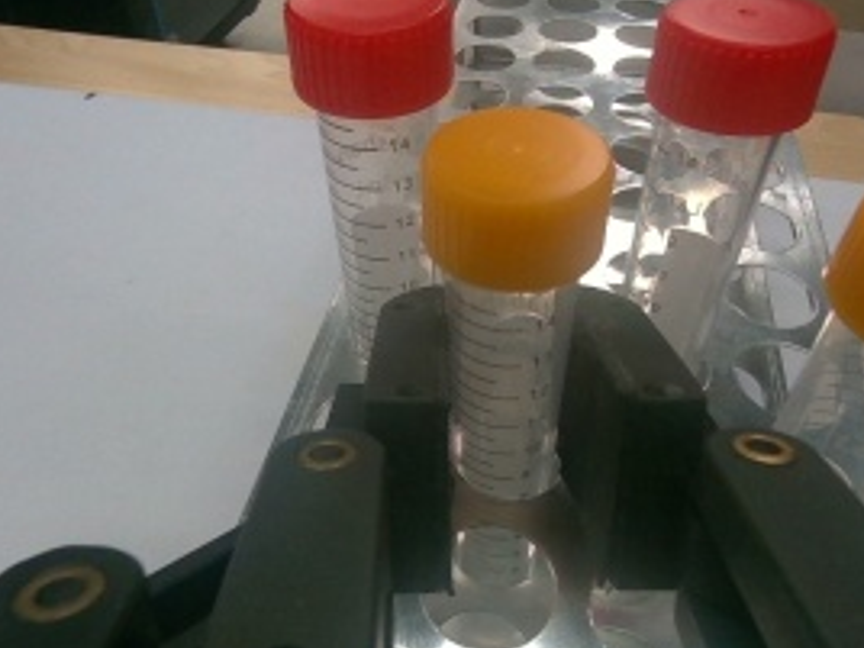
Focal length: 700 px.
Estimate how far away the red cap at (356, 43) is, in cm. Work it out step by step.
True span ≈ 2.0 cm
Opposite edges: (288, 43), (449, 43)
Apparent span = 449 - 288 = 161 px
Distance = focal length · true span / apparent span = 700 · 2.0 / 161 = 8.7 cm
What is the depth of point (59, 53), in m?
0.408
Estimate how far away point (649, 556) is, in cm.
8.1
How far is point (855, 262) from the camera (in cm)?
7.3
